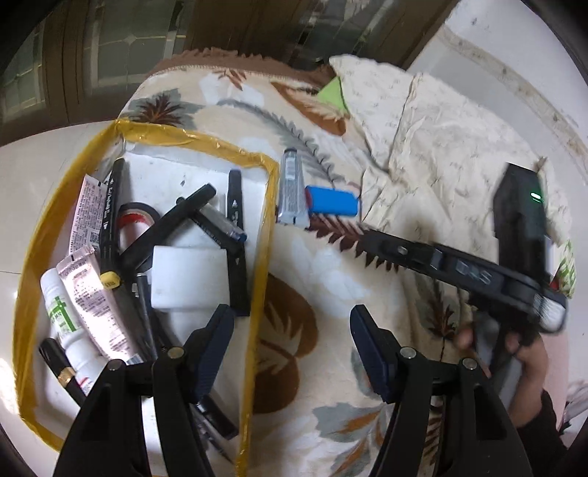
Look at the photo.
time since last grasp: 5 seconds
**In three-dimensional space, how far apart are point [373, 121] and point [126, 212]? Report lengths in centimetres. Format: JSON**
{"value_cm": 45}

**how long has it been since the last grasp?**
it's been 5 seconds since the last grasp.

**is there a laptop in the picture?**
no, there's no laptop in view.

**Need depth of the yellow-edged box near [263, 220] from the camera. Report lengths in centimetres. Format: JSON**
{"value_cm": 20}

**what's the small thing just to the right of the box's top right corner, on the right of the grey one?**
a blue block-like object

**Not the pixel distance, the real one: how far is point [193, 97] from the yellow-edged box near [263, 220]? Report lengths in centimetres. Format: JSON**
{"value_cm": 26}

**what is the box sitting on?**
a bed with a leafy patterned sheet

